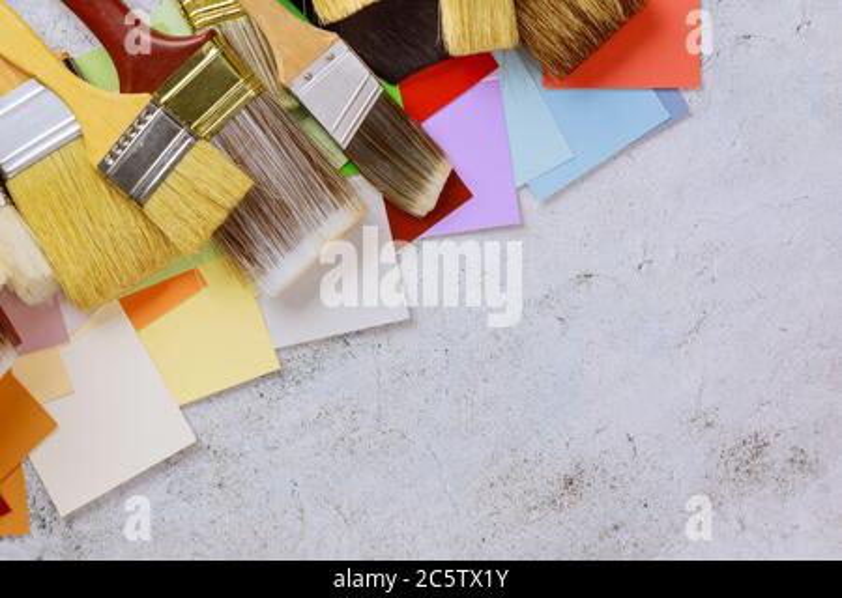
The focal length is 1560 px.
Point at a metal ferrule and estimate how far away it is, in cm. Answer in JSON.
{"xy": [208, 90], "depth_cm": 85.3}
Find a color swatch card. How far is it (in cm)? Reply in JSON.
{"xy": [107, 415], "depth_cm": 90.6}
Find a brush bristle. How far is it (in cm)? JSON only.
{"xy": [283, 197], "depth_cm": 86.1}
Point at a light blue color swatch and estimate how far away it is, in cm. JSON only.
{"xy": [528, 122], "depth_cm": 90.1}
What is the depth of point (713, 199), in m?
0.911
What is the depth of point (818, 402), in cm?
92.2
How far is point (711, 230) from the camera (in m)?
0.913
